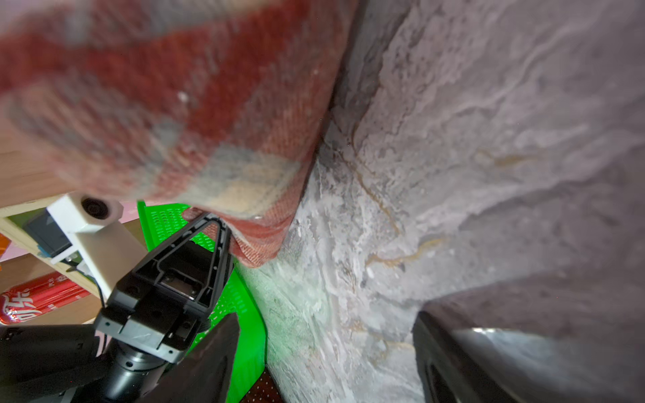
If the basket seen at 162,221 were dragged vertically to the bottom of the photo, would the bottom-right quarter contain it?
no
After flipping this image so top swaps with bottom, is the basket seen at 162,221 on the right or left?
left
